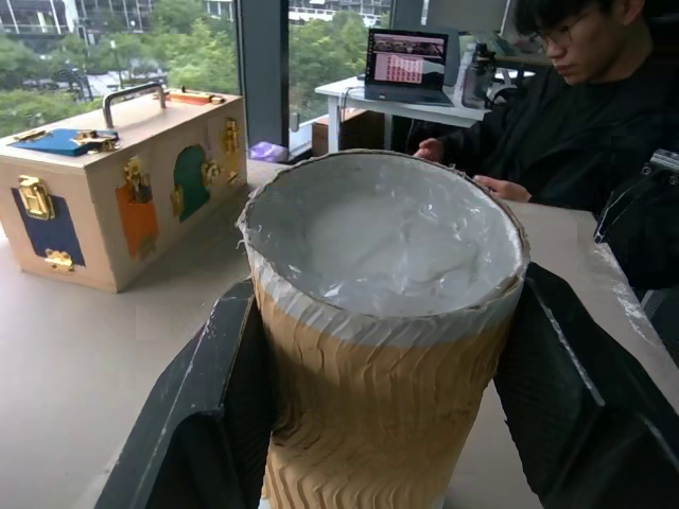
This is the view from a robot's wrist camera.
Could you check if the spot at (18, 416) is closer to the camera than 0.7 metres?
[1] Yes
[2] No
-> 1
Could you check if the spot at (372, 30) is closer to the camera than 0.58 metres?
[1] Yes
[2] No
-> 2
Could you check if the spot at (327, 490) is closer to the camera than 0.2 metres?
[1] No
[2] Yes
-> 2
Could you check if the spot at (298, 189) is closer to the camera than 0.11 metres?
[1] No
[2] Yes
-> 2
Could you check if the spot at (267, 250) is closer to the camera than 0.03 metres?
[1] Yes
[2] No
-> 2
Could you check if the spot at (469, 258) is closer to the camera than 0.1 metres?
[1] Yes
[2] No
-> 1
